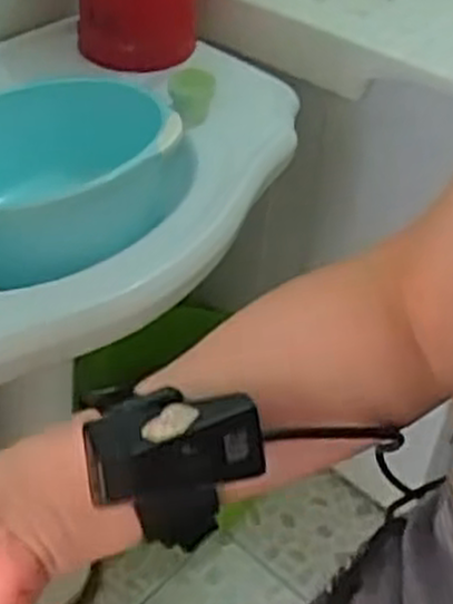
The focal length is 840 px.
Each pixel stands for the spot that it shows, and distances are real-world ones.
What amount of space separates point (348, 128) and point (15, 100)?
48.5cm

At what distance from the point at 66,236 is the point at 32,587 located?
54.3 cm

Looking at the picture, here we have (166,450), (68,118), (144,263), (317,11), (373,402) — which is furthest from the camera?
(317,11)

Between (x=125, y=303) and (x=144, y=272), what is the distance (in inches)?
1.48

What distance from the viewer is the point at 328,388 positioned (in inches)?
15.40

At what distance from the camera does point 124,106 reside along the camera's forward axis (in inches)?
40.88

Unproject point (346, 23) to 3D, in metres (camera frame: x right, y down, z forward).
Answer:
(0.182, -0.418, 1.249)

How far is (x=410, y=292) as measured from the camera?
384mm

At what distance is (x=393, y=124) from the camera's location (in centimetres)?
122.0

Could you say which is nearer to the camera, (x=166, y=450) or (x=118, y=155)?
(x=166, y=450)

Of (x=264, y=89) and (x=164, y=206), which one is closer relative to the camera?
(x=164, y=206)

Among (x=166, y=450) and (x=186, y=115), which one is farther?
(x=186, y=115)

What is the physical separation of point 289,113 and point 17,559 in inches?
34.69

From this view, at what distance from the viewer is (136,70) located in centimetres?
117.8

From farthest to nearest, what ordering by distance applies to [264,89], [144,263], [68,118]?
1. [264,89]
2. [68,118]
3. [144,263]

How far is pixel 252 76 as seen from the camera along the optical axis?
1.155m

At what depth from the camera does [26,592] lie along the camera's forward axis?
1.184ft

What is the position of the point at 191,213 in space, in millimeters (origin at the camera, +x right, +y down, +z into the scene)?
(-38, -99, 932)

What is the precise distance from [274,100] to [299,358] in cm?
82.4

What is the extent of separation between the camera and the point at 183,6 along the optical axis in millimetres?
1140

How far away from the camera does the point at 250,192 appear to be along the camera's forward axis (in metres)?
0.994

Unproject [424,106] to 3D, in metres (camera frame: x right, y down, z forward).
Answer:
(0.284, -0.283, 1.223)

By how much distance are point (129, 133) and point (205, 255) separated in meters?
0.249
